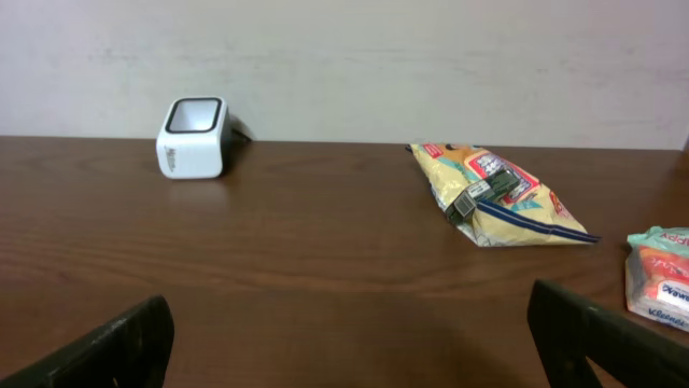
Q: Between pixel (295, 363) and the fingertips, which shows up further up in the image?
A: the fingertips
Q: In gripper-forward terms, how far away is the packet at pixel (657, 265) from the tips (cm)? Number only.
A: 17.9
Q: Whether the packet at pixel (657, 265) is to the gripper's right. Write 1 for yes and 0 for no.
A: 1
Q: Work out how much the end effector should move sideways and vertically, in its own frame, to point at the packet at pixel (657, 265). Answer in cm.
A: 27.6 to the right / 11.3 down
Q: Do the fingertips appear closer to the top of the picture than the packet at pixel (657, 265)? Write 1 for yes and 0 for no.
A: 0
